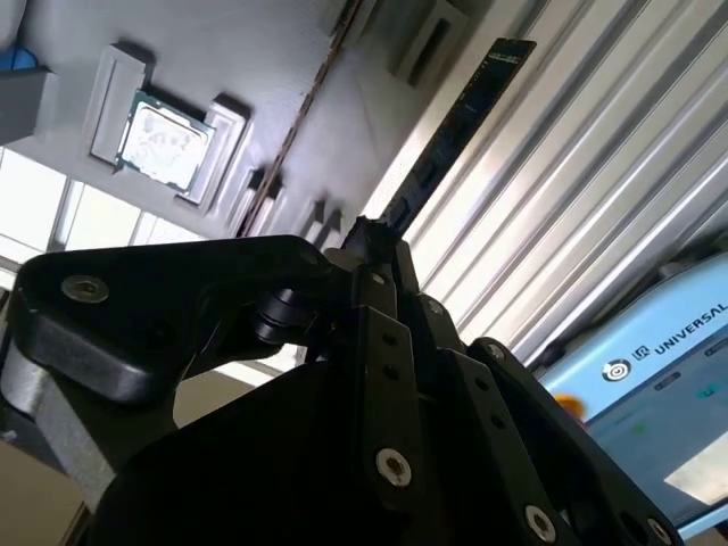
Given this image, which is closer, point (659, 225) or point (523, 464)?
point (523, 464)

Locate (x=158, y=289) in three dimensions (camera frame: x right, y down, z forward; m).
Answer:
(-0.036, 0.003, 0.079)

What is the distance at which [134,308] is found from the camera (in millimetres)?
73

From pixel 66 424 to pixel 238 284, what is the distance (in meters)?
0.04

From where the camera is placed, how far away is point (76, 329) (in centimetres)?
6.5

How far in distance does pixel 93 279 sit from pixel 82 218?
0.683 feet

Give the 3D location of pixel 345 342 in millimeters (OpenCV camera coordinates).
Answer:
(-4, 15, 95)

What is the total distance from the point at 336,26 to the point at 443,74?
0.06m

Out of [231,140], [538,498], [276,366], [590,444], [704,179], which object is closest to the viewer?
[538,498]

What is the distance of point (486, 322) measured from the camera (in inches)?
11.55

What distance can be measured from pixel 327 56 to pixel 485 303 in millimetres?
171

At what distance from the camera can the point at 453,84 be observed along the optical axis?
22.1 cm

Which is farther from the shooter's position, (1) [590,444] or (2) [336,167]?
(2) [336,167]

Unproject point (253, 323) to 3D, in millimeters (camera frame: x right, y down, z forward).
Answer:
(-25, 12, 103)

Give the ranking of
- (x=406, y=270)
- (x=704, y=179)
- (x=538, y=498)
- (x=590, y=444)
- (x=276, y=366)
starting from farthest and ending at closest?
(x=276, y=366), (x=704, y=179), (x=406, y=270), (x=590, y=444), (x=538, y=498)

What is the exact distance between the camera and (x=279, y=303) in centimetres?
10.3

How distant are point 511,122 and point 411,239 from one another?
0.08 meters

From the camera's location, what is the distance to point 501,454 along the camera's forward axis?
7.2cm

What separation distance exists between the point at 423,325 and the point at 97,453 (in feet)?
0.25

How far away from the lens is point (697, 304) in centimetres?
25.3

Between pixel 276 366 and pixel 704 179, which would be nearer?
pixel 704 179

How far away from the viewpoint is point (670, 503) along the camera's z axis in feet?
1.14

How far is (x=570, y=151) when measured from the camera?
0.787 feet
